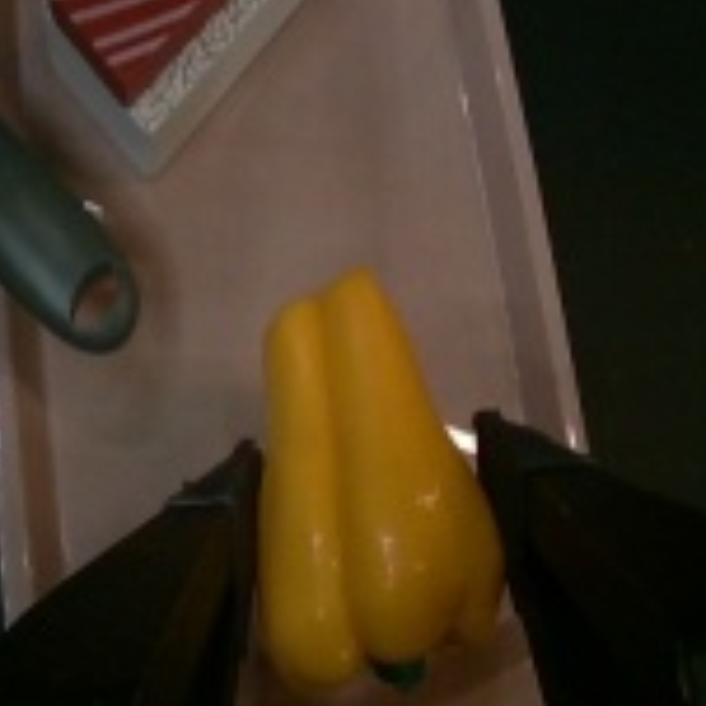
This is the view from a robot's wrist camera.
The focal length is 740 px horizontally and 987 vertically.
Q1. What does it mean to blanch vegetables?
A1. Boiling them briefly, then cooling them quickly.

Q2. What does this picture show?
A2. It shows a yellow bell pepper between the dark fingers of a gripper, over a pale tray with a few other items.

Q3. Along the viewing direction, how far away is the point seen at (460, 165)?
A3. 8.5 inches

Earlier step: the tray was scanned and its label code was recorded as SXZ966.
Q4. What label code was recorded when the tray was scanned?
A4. The recorded label code was SXZ966.

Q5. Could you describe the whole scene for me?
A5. A shiny yellow bell pepper with a green stem sits between two dark gripper fingers, above a pale pinkish tray. A grey-green handle with a hole in it comes in from the left, and a red and white item with a grey border is partly visible at the top. The area to the right of the tray is very dark.

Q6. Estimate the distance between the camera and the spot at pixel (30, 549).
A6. 6.3 inches

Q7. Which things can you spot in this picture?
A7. I can see a yellow bell pepper, two dark gripper fingers, a pale tray, a grey-green handle with a hole in its end, and part of a red and white item with a grey edge.

